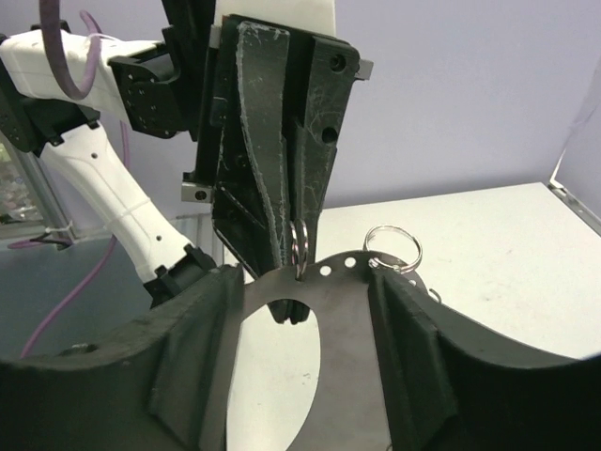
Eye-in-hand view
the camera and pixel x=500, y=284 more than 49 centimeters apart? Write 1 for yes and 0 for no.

1

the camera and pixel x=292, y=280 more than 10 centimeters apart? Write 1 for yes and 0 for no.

1

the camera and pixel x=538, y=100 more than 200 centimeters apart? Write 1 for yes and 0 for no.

0

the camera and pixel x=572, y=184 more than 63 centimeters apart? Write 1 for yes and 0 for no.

1

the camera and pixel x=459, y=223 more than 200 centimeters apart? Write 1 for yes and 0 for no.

0

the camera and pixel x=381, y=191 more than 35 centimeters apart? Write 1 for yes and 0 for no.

1

